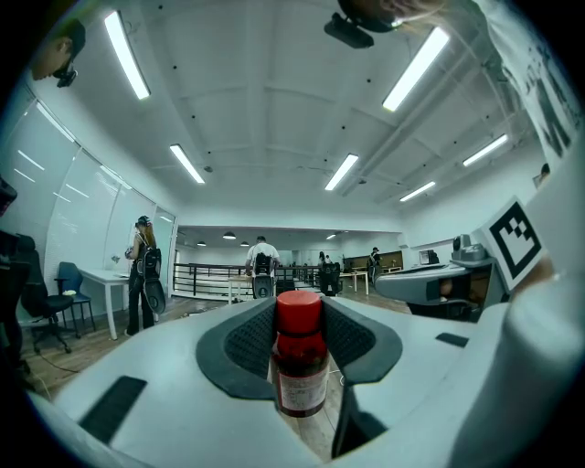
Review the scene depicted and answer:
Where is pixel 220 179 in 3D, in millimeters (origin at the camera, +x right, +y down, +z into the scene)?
(-2313, -1627, 3823)

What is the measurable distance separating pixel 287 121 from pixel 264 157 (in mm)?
1145

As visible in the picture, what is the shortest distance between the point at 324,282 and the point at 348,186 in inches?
116.30

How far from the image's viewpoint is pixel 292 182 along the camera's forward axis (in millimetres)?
4195

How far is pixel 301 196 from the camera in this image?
166.47 inches

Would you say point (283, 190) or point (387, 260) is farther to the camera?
point (387, 260)

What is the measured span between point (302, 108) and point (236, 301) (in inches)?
176.88

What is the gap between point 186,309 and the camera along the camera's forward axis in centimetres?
224.6

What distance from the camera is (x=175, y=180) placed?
9.631ft

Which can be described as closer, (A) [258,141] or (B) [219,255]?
(A) [258,141]

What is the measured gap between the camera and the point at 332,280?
3055 millimetres

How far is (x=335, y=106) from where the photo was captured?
1914 millimetres

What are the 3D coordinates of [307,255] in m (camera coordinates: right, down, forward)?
(0.509, 0.977, 5.596)

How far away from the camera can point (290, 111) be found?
2.079 metres

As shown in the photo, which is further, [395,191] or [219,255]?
[219,255]

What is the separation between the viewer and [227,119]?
81.95 inches

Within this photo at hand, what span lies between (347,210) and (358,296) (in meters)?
2.766

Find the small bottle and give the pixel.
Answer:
(300, 360)
